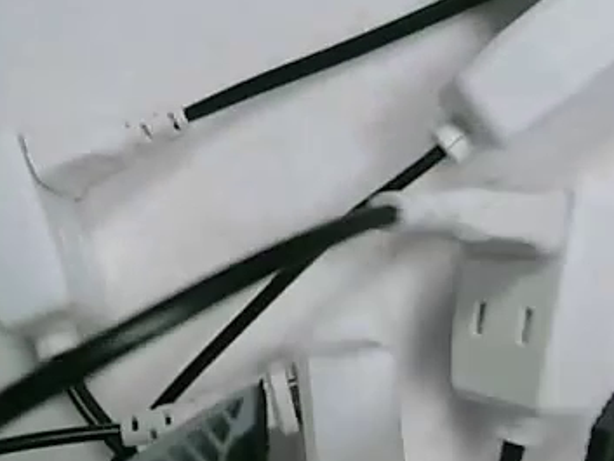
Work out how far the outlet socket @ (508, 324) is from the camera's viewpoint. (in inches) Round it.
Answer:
6 inches
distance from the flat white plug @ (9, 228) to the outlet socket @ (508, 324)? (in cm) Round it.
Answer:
11 centimeters
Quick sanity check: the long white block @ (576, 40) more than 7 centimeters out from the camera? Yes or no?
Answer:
Yes
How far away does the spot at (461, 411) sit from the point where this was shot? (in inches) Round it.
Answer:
7 inches
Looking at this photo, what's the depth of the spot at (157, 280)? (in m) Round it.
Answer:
0.18 meters
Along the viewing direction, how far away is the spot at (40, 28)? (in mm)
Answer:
179 millimeters
